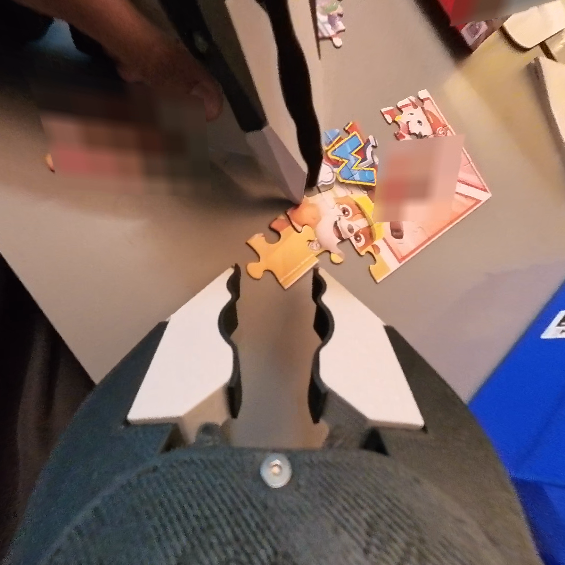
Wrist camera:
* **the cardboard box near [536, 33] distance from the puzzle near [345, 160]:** 0.364 m
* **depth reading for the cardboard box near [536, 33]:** 0.338 m
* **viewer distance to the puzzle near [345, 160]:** 0.205 m
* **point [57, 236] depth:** 0.132 m
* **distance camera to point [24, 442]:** 0.153 m
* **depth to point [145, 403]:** 0.064 m
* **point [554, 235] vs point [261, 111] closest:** point [261, 111]
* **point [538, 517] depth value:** 0.127 m
